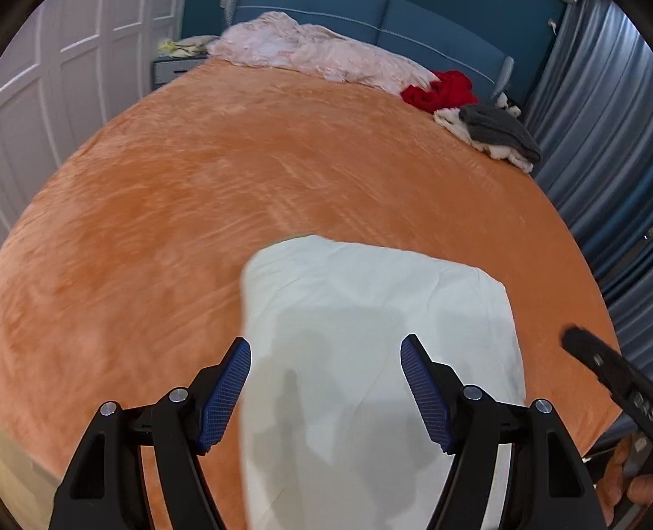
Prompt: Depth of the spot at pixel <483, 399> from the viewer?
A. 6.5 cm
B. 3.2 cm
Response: A.

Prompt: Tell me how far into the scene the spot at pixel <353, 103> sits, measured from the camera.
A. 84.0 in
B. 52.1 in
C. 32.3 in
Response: C.

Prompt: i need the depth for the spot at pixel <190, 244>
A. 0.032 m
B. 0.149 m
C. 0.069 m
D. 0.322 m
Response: D.

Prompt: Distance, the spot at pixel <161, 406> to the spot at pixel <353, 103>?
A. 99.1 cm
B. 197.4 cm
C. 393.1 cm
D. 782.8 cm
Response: A.

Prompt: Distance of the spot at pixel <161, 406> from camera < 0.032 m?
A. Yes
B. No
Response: B.

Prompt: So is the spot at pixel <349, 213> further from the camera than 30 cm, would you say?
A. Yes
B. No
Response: A.

